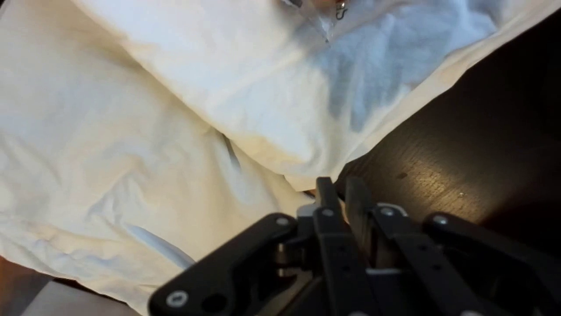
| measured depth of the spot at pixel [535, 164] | 28.1 cm |
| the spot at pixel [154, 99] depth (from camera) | 23.5 cm |
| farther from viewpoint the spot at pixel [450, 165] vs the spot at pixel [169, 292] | the spot at pixel [450, 165] |
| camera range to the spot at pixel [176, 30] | 21.2 cm |
